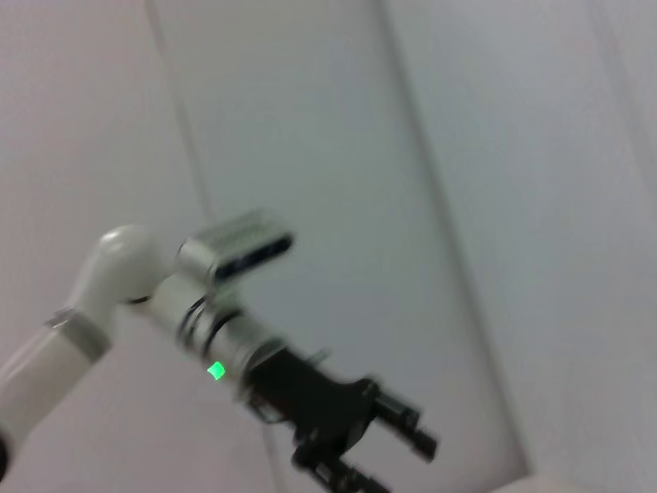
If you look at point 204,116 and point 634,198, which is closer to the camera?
point 634,198

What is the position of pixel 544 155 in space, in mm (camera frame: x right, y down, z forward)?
(275, -122, 822)

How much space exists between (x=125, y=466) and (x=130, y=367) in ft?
0.436

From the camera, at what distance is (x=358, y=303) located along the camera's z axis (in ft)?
3.217

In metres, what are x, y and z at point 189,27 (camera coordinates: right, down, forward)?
(-0.221, -0.334, 0.947)

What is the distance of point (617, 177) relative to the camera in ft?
2.364

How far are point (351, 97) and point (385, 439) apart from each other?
54.5cm

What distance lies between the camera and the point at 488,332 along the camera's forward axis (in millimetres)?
1008

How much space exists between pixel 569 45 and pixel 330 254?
1.455 feet

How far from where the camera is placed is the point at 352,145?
3.290ft

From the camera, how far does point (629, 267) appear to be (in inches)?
28.62

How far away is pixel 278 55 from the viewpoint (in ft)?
3.222

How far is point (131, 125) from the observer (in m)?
0.909

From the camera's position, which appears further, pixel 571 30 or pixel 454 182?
pixel 454 182

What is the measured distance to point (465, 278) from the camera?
1.032m

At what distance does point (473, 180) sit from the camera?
96.9 centimetres

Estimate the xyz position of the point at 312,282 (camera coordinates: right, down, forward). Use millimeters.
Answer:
(-36, 54, 963)

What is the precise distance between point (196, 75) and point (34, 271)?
1.198 feet

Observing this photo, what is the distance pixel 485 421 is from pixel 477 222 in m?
0.328

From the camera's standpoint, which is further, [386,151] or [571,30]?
[386,151]

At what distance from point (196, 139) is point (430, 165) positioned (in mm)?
383
